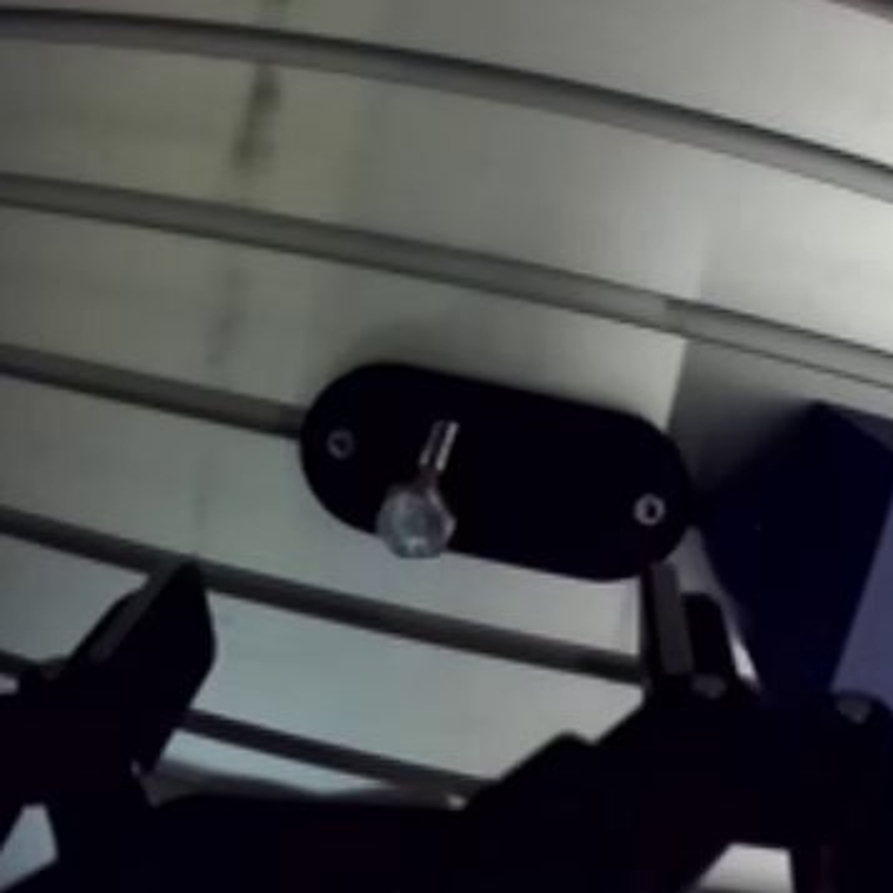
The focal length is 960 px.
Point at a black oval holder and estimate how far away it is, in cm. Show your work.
Location: (569, 494)
Endpoints: (304, 430), (692, 516)
Apparent span = sqrt((692 - 304)^2 + (516 - 430)^2) = 397 px
Real span: about 10.5 cm
Depth = focal length * real span / apparent span = 960 * 10.5 / 397 = 25.4 cm
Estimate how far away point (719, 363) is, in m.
0.253
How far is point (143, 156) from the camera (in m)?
0.233
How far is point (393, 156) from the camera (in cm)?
23.6
